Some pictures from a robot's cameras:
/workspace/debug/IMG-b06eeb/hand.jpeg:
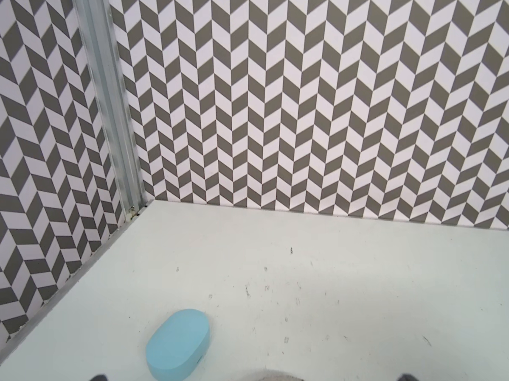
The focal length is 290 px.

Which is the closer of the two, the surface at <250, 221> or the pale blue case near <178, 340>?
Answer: In the depth comparison of the surface at <250, 221> and the pale blue case near <178, 340>, the closer one is the pale blue case near <178, 340>.
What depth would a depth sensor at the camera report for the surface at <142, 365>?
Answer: The camera depth at the surface at <142, 365> is 0.231 meters.
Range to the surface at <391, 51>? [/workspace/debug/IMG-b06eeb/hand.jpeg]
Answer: From the lens, the surface at <391, 51> is about 0.406 meters away.
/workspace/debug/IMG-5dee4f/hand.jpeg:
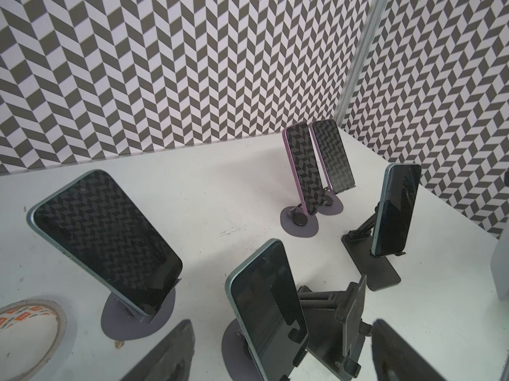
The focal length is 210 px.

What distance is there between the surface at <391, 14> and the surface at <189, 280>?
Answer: Measured in 3D, the distance from the surface at <391, 14> to the surface at <189, 280> is 0.884 meters.
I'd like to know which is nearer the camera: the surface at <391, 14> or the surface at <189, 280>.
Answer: Between the surface at <391, 14> and the surface at <189, 280>, the lens is nearest to the surface at <189, 280>.
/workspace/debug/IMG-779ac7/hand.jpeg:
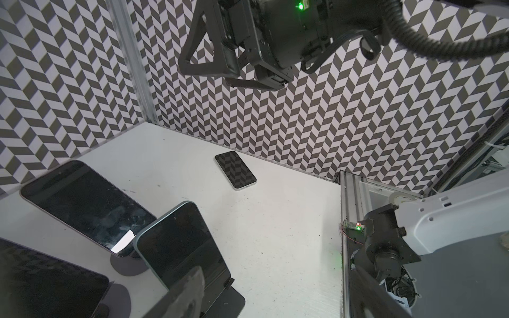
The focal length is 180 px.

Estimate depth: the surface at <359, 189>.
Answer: In this image, the depth of the surface at <359, 189> is roughly 0.559 meters.
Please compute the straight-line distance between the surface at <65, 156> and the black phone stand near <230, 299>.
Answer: A string stretched from the surface at <65, 156> to the black phone stand near <230, 299> would measure 0.550 meters.
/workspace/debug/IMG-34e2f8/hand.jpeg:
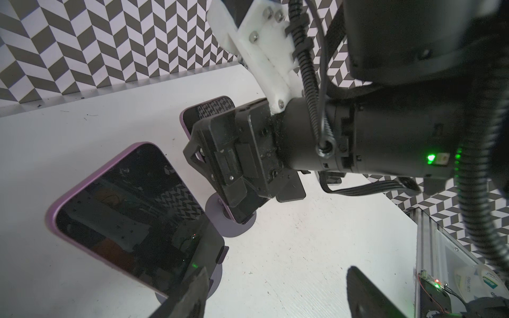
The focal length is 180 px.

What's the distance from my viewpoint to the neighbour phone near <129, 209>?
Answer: Looking through the camera, the neighbour phone near <129, 209> is about 0.118 meters away.
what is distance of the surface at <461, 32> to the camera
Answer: Relative to the camera, the surface at <461, 32> sits at a depth of 0.065 meters.
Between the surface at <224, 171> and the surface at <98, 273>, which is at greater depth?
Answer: Of the two, the surface at <224, 171> and the surface at <98, 273>, the farther is the surface at <98, 273>.
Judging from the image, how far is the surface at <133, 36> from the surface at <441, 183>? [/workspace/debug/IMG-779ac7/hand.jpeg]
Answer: The distance of the surface at <133, 36> from the surface at <441, 183> is about 0.996 meters.
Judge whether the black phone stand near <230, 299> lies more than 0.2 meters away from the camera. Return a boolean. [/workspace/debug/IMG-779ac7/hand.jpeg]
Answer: True
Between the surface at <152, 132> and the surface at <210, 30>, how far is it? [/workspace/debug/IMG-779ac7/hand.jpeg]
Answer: The vector from the surface at <210, 30> to the surface at <152, 132> has a length of 0.552 meters.
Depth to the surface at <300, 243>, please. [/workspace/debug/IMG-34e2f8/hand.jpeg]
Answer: The surface at <300, 243> is at a depth of 0.329 meters.
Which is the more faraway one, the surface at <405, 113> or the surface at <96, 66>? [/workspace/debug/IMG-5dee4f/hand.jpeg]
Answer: Of the surface at <405, 113> and the surface at <96, 66>, the more remote from the camera is the surface at <405, 113>.
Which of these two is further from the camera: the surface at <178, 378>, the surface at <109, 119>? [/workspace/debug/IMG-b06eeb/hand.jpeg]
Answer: Of the surface at <178, 378> and the surface at <109, 119>, the one sitting further away is the surface at <109, 119>.
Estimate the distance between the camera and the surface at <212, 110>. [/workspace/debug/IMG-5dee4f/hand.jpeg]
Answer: The camera depth at the surface at <212, 110> is 0.603 meters.
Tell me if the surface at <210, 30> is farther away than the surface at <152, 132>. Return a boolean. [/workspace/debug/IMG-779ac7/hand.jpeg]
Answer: False
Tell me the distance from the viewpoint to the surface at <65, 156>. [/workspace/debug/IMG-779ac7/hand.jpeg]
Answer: The surface at <65, 156> has a depth from the camera of 0.461 meters.
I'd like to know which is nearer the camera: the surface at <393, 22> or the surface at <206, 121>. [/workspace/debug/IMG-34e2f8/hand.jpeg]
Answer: Of the surface at <393, 22> and the surface at <206, 121>, nearest the camera position is the surface at <393, 22>.
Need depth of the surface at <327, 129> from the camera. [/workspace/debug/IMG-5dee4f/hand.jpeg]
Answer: From the lens, the surface at <327, 129> is about 0.446 meters away.
